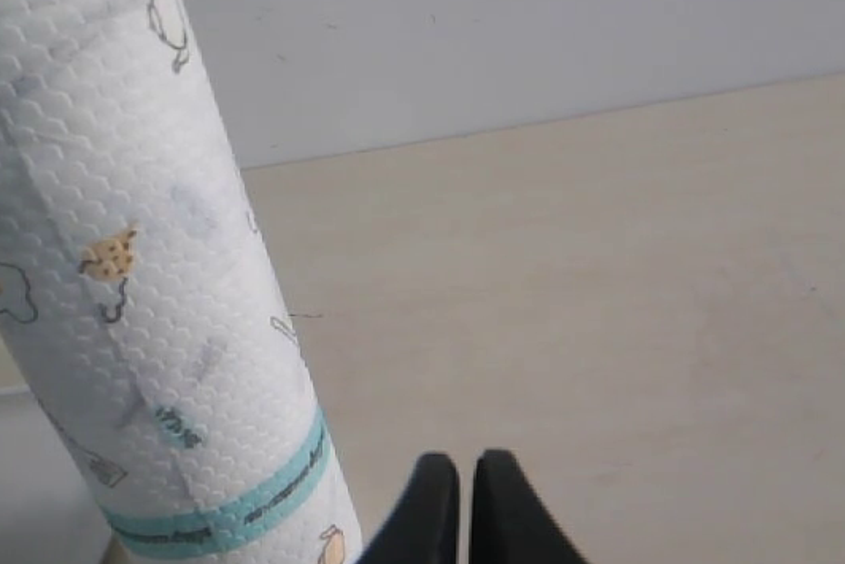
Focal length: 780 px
Input: Should the TCP slide left or right to align with the roll at (142, 334)?
Output: Left.
Input: How far in the gripper's pointing direction does the roll at (142, 334) lie beyond the fingertips?
Output: ~10.3 centimetres.
